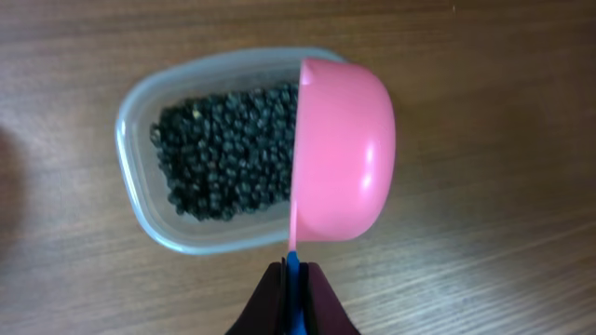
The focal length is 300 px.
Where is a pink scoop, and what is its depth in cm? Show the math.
Location: (345, 147)
Endpoints: (294, 153), (393, 161)
Size in pixels = √((393 − 294)² + (161 − 153)²) = 99 px
Actual size ≈ 3.1 cm
Depth = focal length × actual size ÷ size in pixels = 300 × 3.1 ÷ 99 = 9.4 cm
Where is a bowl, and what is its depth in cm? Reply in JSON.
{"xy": [243, 70], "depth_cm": 19.4}
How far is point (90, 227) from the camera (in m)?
0.240
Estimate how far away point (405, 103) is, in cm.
28.9
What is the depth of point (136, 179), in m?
0.179
